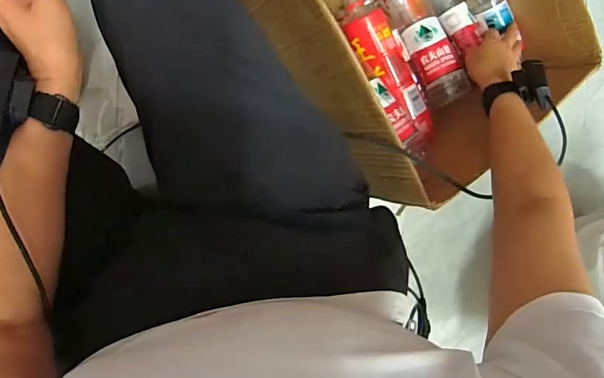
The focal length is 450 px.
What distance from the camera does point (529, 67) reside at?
480 mm

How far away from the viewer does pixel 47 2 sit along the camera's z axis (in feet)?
0.924

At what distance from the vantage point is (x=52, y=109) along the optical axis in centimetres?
30.2

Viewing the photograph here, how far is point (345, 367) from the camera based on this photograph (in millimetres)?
205

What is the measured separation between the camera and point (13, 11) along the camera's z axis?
0.902 feet

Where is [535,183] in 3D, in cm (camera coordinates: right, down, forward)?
(21.6, 0.3, 37.2)

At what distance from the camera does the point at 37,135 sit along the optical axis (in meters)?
0.295

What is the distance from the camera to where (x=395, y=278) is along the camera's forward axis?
0.407m

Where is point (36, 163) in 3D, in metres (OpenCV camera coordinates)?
(-0.201, -0.012, 0.295)

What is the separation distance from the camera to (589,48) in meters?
0.533

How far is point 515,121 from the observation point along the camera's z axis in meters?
0.448

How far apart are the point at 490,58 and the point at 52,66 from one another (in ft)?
1.668

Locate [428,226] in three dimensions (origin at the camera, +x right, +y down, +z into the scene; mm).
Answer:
(286, 92, 986)
